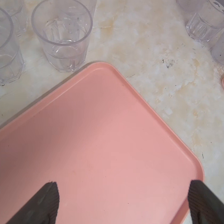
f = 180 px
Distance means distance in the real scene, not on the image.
Distance (point (26, 178), point (102, 94)):
16 cm
point (185, 158) depth from viewpoint:
31 cm
measured depth of point (102, 94):
32 cm
depth at the table at (139, 36):
37 cm
point (26, 178) depth value:
27 cm
